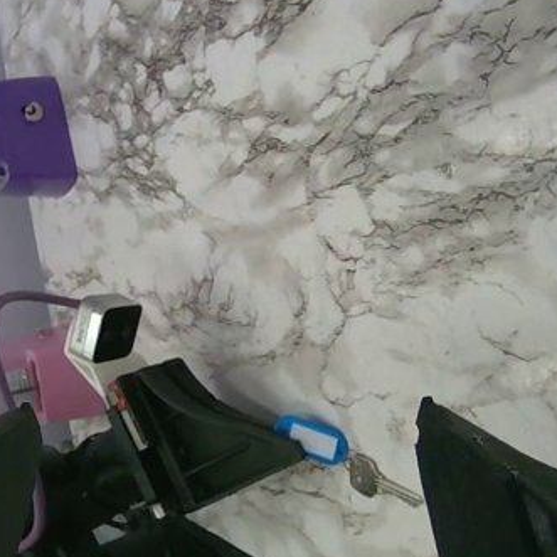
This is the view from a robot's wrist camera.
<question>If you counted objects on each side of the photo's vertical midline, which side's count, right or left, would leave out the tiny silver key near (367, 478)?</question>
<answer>Left</answer>
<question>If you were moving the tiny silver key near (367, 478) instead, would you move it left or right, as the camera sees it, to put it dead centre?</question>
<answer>Left</answer>
